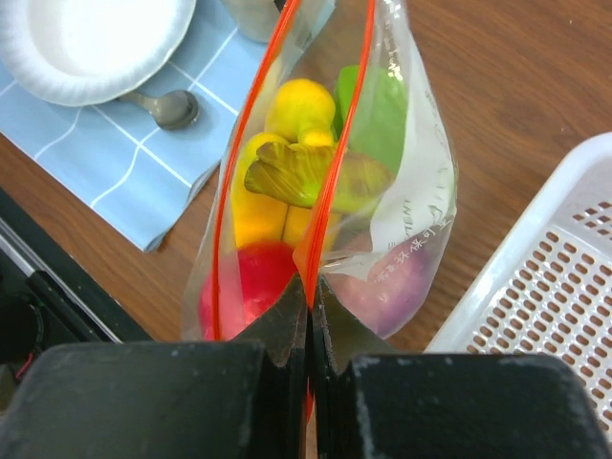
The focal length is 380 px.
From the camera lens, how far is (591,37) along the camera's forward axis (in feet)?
1.036

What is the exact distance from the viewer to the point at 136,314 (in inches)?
14.34

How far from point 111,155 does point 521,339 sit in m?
0.411

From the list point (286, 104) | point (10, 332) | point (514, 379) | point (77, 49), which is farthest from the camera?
point (77, 49)

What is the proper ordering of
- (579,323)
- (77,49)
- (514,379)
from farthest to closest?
(77,49) > (579,323) > (514,379)

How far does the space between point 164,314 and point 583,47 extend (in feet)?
1.453

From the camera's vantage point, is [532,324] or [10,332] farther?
[10,332]

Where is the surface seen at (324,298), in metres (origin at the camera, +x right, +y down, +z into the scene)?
(0.003, 0.019, 0.112)

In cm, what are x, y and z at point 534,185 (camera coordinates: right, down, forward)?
(18.7, -4.2, 31.6)

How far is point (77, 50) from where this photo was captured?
0.367 m

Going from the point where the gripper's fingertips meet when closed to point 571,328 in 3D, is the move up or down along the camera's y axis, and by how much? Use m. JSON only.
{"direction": "down", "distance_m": 0.058}

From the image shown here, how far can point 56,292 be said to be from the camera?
1.238 ft

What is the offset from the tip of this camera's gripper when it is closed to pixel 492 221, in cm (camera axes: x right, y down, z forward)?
(15.4, -3.0, 17.0)

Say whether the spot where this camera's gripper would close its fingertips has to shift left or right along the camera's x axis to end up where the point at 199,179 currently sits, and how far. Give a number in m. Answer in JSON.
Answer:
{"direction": "left", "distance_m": 0.107}

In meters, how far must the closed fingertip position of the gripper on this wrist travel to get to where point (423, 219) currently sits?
0.063

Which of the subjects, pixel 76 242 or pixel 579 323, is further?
pixel 76 242

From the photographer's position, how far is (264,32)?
1.091 feet

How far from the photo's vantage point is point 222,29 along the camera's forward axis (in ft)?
1.194

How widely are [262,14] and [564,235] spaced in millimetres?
307

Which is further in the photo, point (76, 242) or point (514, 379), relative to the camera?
point (76, 242)

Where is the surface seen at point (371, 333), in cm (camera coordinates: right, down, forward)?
(1.2, 2.1, 8.1)

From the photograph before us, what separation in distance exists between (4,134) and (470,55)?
0.464 m

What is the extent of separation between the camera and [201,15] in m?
0.368

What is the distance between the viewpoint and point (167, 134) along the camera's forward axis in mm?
362

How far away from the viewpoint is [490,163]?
1.058ft

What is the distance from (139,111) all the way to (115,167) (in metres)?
0.060

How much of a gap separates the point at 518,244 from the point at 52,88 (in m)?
0.410
